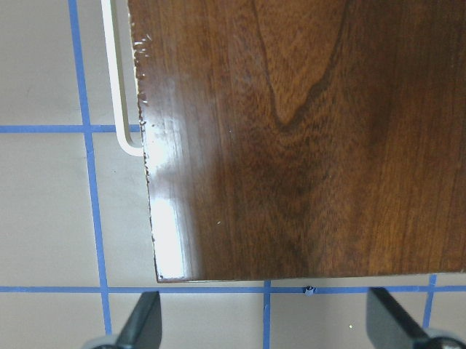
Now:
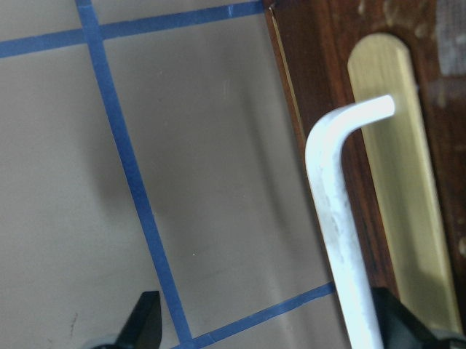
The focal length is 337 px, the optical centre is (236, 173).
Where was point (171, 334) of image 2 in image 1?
[79, 116]
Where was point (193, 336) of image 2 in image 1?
[91, 122]
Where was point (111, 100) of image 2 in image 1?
out of view
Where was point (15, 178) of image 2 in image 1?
out of view
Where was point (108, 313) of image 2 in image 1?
[48, 90]
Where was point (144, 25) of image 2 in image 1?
out of view
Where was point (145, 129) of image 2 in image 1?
out of view
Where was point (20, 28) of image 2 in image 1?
out of view
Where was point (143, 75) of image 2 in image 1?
out of view
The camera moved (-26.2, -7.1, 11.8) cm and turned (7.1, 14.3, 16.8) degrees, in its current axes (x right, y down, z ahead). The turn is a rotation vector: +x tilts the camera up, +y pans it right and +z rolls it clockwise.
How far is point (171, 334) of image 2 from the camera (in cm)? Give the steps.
Match in image 1: (79, 116)
Lens distortion: small
Without the rotation = (79, 116) rotated by (-7.1, -14.3, -16.8) degrees = (-43, 221)
Parallax in x = -43 - 171 = -214 px
Pixels from centre = -43 - 236 = -279 px
Depth = (focal length · move right - pixels from centre · move ahead) / parallax = (337 · (-26.2) - (-279) · 11.8) / (-214) = (-8829.4 - (-3292.2)) / (-214) = -5537.2 / (-214) = 25.9 cm
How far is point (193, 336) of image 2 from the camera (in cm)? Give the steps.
Match in image 1: (91, 122)
Lens distortion: small
Without the rotation = (91, 122) rotated by (-7.1, -14.3, -16.8) degrees = (-26, 223)
Parallax in x = -26 - 193 = -219 px
Pixels from centre = -26 - 236 = -262 px
Depth = (focal length · move right - pixels from centre · move ahead) / parallax = (337 · (-26.2) - (-262) · 11.8) / (-219) = (-8829.4 - (-3091.6)) / (-219) = -5737.8 / (-219) = 26.2 cm
